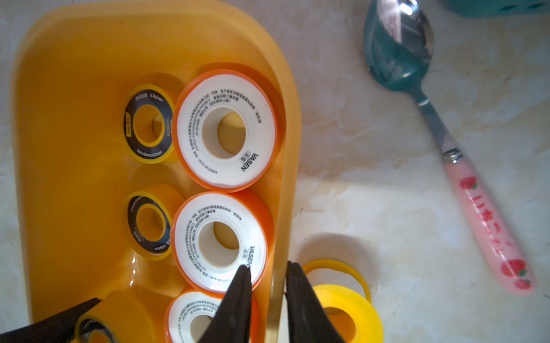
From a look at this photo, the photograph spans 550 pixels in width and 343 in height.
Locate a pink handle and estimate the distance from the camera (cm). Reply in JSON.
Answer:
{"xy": [487, 226], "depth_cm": 11.0}

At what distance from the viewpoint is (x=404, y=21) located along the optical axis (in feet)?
0.331

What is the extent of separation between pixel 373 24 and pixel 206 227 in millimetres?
157

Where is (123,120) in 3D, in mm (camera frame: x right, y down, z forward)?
(-116, -34, 153)

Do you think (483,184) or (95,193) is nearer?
(483,184)

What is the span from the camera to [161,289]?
0.172 m

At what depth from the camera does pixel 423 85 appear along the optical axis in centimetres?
11.8

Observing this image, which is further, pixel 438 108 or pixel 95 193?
pixel 95 193

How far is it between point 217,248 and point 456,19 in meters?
0.204

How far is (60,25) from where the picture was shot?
0.096m

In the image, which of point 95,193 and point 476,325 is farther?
point 95,193

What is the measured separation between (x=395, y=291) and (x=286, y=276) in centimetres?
10.3

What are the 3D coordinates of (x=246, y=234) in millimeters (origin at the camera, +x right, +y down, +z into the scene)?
(-15, 42, 127)

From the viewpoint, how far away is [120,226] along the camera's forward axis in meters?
0.176

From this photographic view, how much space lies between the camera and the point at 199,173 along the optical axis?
13.0 centimetres

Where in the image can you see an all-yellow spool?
(343,315)

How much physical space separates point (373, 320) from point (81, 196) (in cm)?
22.3

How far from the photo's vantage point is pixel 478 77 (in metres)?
0.111

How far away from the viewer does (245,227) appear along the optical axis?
0.127m
